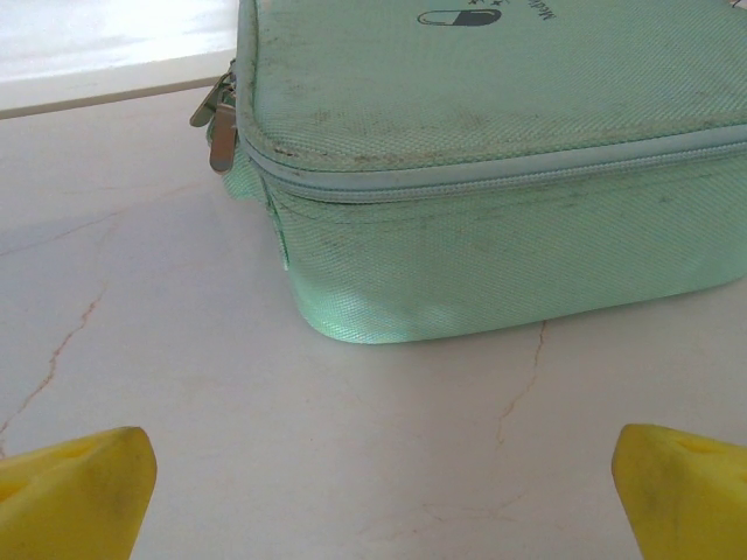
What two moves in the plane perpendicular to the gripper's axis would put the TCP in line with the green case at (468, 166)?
The alignment correction needed for the green case at (468, 166) in gripper coordinates is 26 mm right and 44 mm up.
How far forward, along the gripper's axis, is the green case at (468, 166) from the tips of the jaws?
Counting only the direction the gripper points, the green case at (468, 166) is ahead of the jaw tips by 66 mm.
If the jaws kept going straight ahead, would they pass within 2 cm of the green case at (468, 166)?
No.
